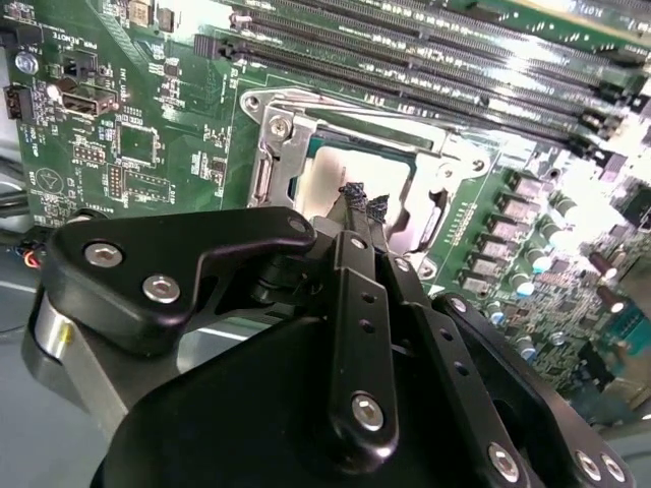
What's farther from the viewpoint: point 58,31 or point 73,251? Reply in plain English.
point 58,31
What's farther from the viewpoint: point 131,291 or point 365,171? Reply in plain English.
point 365,171
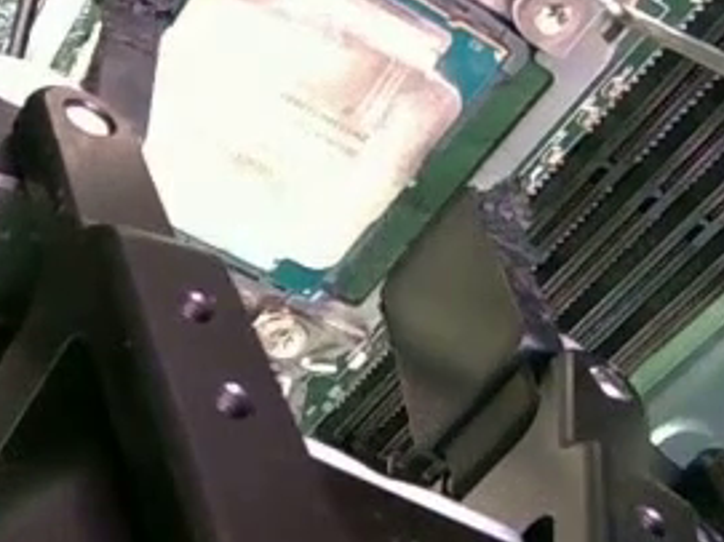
What's farther from the viewpoint: point 332,89 or point 132,116? Reply in plain English.
point 332,89
What's farther from the viewpoint: point 41,233 or point 693,206? Reply in plain English.
point 693,206
